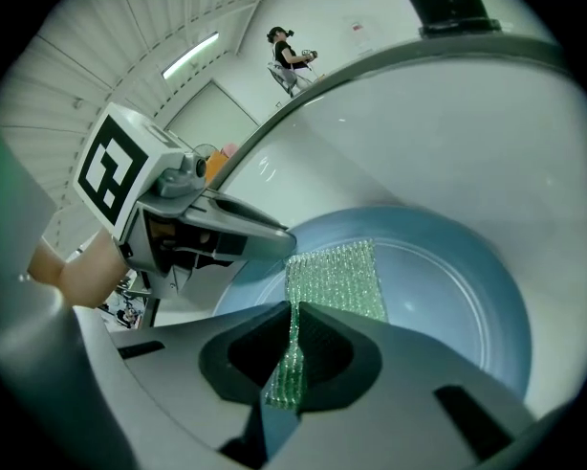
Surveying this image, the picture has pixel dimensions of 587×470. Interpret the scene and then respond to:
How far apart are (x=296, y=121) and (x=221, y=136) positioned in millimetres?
4419

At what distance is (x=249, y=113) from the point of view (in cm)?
313.6

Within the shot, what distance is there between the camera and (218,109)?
2.817m

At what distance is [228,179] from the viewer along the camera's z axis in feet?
0.641

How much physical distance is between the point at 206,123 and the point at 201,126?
161mm

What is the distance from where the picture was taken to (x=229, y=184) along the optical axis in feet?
0.640

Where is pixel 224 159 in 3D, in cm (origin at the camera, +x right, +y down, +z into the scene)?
(-66.5, -72.5, 121.0)

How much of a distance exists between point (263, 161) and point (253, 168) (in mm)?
17

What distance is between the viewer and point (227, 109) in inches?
114.60

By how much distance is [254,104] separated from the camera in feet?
10.018

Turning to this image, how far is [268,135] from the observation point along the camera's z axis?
0.185 metres

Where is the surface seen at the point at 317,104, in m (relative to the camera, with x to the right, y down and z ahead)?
(0.027, -0.143, 0.125)

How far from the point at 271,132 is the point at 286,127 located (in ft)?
0.081

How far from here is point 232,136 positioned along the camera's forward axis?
3.341 metres

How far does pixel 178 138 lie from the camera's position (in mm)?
2720

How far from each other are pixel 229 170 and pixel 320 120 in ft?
0.468

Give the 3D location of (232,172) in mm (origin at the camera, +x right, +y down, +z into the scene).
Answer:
(-90, -92, 195)
